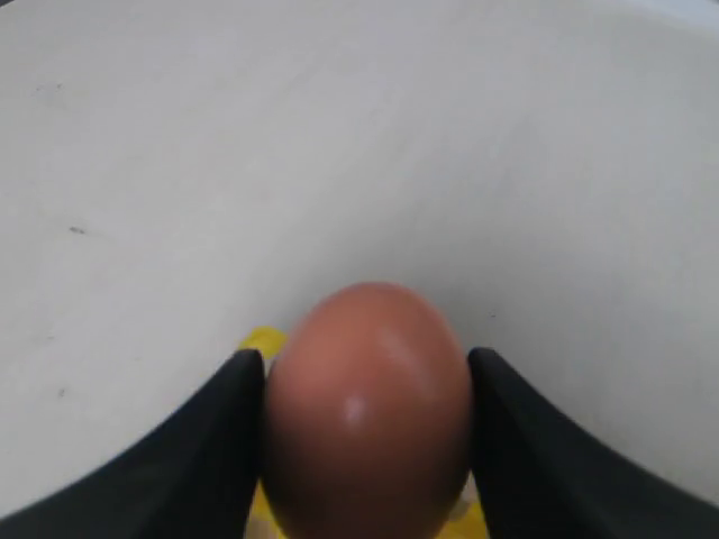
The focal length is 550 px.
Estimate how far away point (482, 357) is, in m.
0.110
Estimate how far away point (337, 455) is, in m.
0.093
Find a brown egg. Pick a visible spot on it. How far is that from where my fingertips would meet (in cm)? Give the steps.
Where the fingertips would meet: at (365, 391), depth ≈ 12.0 cm
Brown egg: at (367, 398), depth ≈ 9.4 cm
Forward = object depth − fingertip depth = 9.4 − 12.0 = -2.6 cm
Right of the fingertips ≈ 0.0 cm
Down from the fingertips ≈ -0.6 cm
Distance = √(forward² + right² + down²) = √((-2.6)² + 0.0² + (-0.6)²) = 2.7 cm
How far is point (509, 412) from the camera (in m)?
0.089
